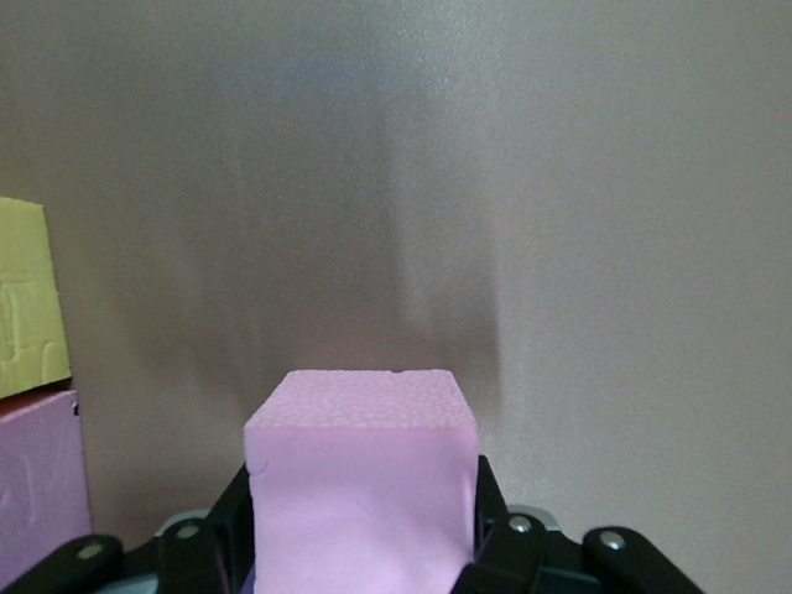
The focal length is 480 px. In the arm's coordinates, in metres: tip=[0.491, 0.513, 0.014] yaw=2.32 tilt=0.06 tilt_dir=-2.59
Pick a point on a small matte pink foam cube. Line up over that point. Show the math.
Small matte pink foam cube: pixel (361, 475)
Where the gripper would land: (367, 473)
Gap right in the image ≈ 0.001 m
Gap up in the image ≈ 0.020 m
Image right, in the arm's axes = (cos(yaw), sin(yaw)) = (cos(2.32), sin(2.32)) = (-0.681, 0.732)
Image up, in the arm's axes = (-sin(yaw), cos(yaw)) = (-0.732, -0.681)
Move = gap right * image right + gap up * image up = 0.001 * (-0.681, 0.732) + 0.020 * (-0.732, -0.681) = (-0.015, -0.013) m
Goal = tip + move = (0.491, 0.513) + (-0.015, -0.013) = (0.476, 0.500) m
Distance to move = sqrt((-0.015)^2 + (-0.013)^2) = 0.01985 m
Lined up already (within 0.02 m)? 0.01985 < 0.02, so yes
